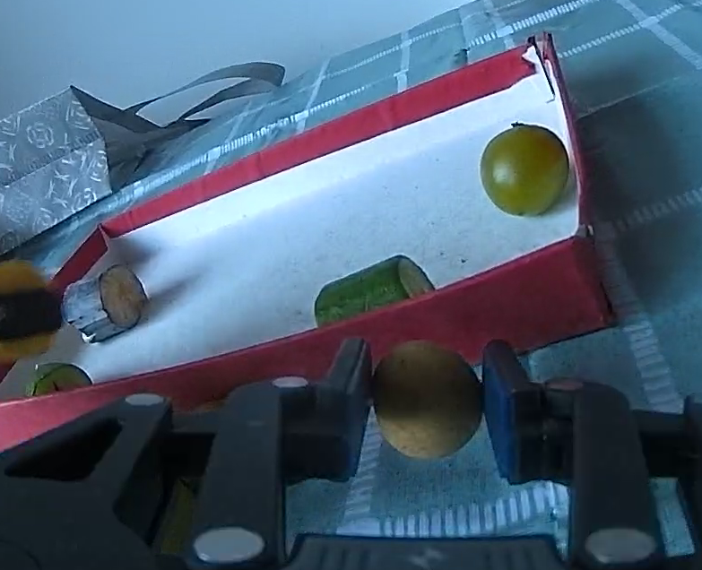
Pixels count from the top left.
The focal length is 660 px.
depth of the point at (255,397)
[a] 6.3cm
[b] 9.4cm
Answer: b
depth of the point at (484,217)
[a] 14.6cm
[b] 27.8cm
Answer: b
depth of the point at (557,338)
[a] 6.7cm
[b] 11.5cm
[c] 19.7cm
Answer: c
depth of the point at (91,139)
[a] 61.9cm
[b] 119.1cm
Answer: a
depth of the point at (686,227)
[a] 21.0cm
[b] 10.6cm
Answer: a
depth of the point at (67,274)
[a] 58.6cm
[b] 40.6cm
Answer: b
